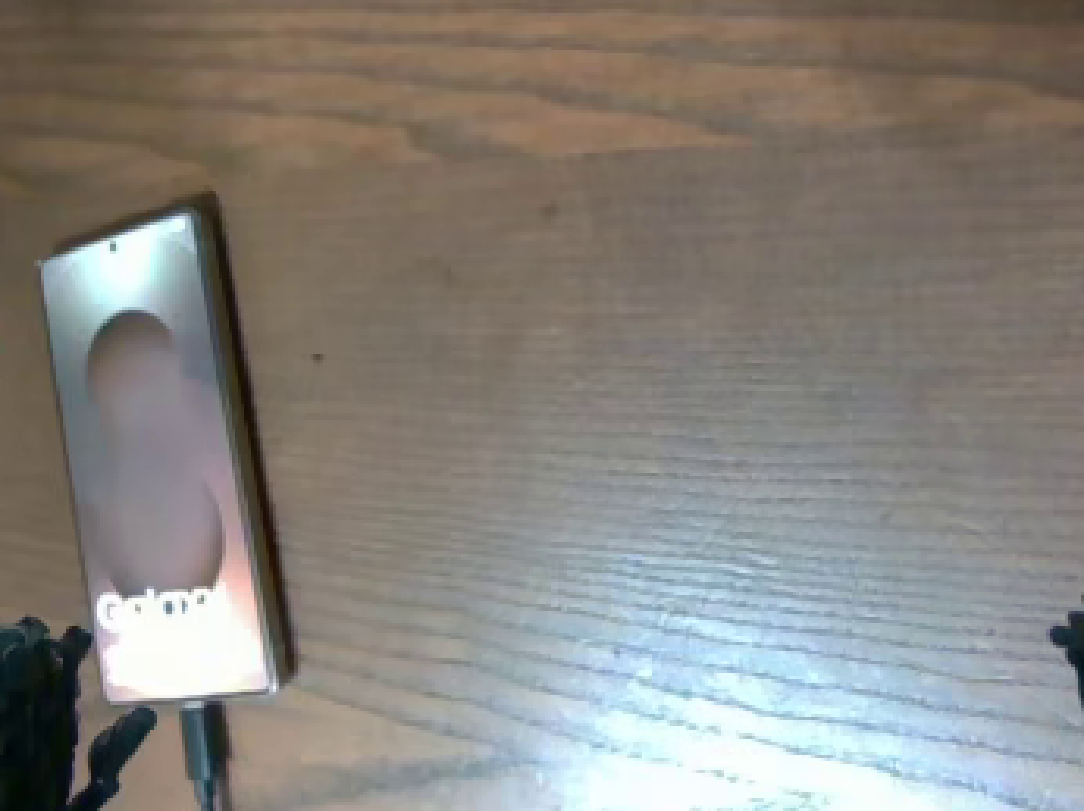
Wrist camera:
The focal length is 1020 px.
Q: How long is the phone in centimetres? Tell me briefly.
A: Measured along its longest side, the phone is about 16.3 centimeters.
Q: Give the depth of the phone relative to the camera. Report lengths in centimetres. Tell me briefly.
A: Along the camera's viewing axis, the phone is 34.8 centimeters out.
